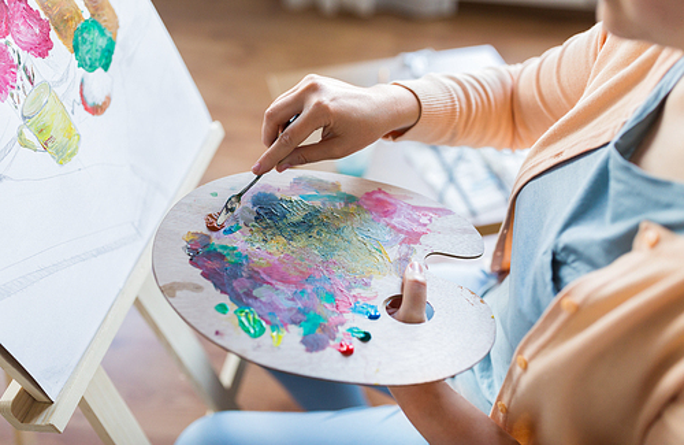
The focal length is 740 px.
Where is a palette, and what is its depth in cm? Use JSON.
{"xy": [323, 277], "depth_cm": 69.0}
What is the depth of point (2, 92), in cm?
66.0
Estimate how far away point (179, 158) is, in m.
0.908
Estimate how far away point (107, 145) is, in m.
0.778
